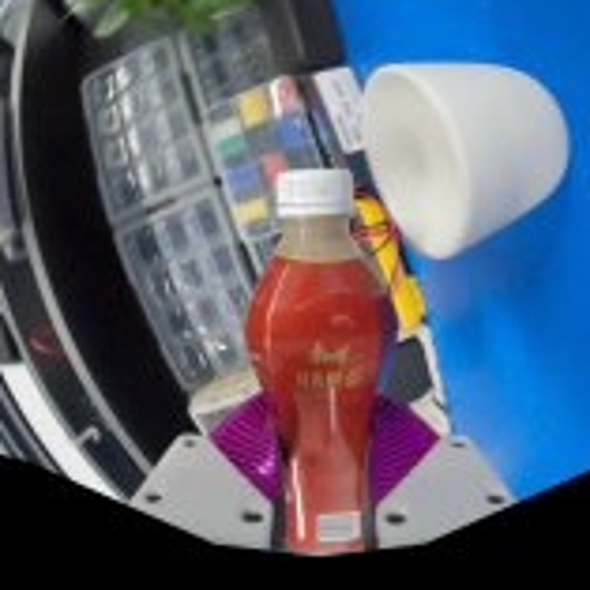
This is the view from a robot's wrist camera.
Which has the lower depth value, point (490, 298) or the white cup near (464, 148)? Format: JSON
Answer:
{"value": "white cup near (464, 148)"}
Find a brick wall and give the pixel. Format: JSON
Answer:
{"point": null}
Estimate how far point (257, 242) lies from point (403, 223) in the physical scene. Answer in centimetres. Format: JSON
Answer:
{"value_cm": 33.3}
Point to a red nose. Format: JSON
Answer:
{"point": null}
Tell me: point (373, 201) or point (396, 212), which is nearer the camera? Format: JSON
Answer:
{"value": "point (396, 212)"}
